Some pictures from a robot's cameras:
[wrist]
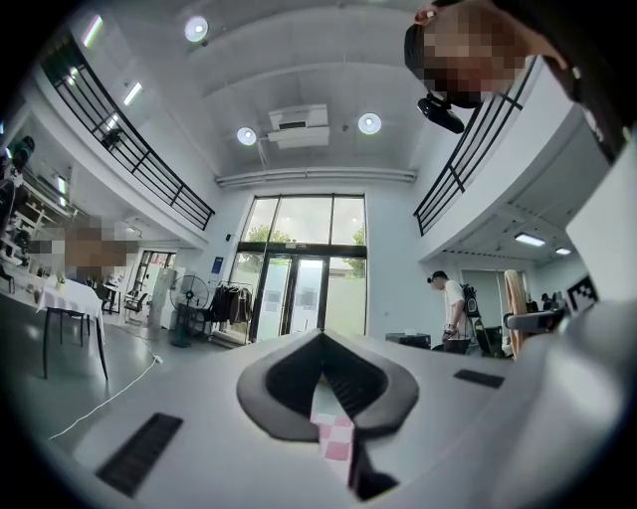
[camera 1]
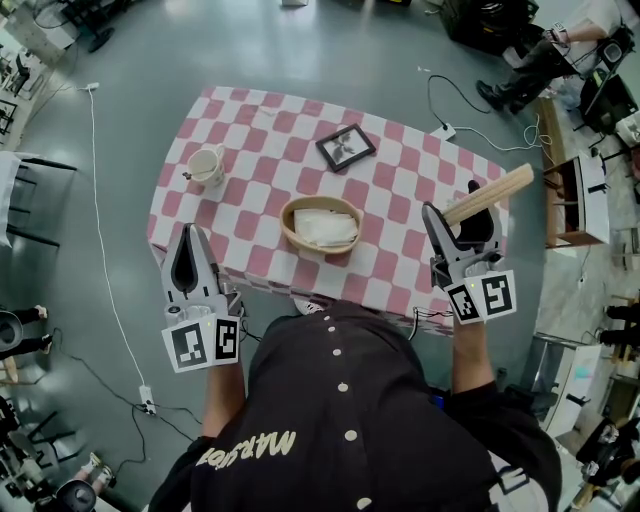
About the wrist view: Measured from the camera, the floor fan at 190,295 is 2.36 metres away.
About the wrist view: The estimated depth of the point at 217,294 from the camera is 3.03 metres.
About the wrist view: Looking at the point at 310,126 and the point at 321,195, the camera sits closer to the point at 310,126.
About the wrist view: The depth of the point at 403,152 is 3.51 metres.
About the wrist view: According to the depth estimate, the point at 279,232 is 4.02 metres from the camera.
